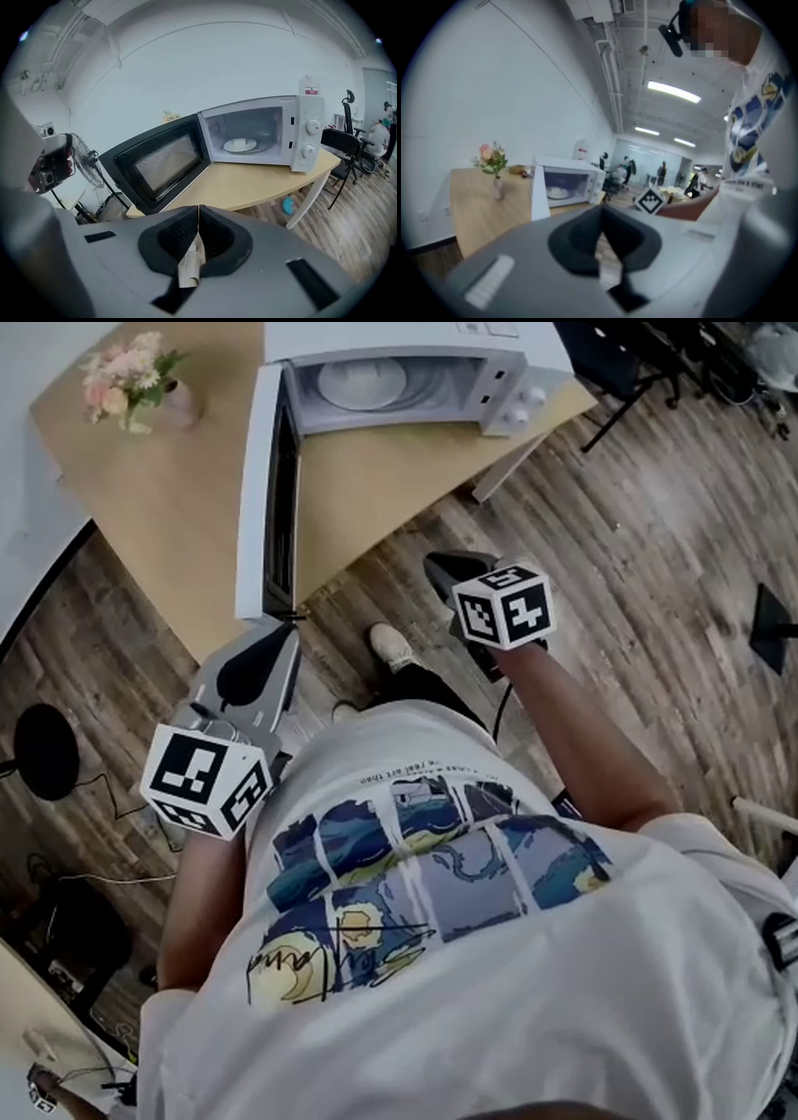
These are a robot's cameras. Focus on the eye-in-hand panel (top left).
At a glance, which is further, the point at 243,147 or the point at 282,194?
the point at 243,147

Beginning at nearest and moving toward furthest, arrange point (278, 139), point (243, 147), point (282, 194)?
point (282, 194) < point (278, 139) < point (243, 147)

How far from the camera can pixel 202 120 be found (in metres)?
0.360

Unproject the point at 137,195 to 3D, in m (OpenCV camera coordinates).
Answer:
(-0.168, 0.099, 0.221)

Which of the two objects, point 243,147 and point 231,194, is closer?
point 231,194

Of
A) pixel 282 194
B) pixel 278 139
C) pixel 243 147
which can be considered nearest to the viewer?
pixel 282 194

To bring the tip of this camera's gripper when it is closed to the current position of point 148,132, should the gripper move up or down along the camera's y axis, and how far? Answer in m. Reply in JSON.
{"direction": "up", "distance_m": 0.124}

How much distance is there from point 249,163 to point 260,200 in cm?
17.5

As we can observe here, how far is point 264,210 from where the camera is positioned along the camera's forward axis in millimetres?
771

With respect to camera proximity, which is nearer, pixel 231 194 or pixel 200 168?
pixel 231 194

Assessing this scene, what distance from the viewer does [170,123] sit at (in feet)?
0.890

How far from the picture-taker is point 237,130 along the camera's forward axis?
0.554 m

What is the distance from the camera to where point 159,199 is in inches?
10.76

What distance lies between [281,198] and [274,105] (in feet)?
3.496

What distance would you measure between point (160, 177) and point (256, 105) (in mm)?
368

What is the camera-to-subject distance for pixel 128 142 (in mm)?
193

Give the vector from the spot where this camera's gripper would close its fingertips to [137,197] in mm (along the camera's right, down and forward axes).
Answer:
(-162, 53, 114)

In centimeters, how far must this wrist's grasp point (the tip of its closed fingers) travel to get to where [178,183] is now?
23.0

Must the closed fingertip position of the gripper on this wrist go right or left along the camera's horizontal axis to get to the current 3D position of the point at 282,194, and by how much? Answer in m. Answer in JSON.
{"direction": "right", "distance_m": 0.261}

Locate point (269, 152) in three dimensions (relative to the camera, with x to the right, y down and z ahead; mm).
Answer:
(284, -30, 321)

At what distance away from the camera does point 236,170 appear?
0.363 metres

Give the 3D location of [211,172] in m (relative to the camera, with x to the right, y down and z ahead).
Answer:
(0.053, 0.059, 0.398)

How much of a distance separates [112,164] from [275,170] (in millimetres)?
501

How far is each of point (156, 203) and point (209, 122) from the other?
0.382m

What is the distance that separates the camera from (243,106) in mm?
254

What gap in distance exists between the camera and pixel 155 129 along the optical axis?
240 mm

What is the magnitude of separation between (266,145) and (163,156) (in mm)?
430
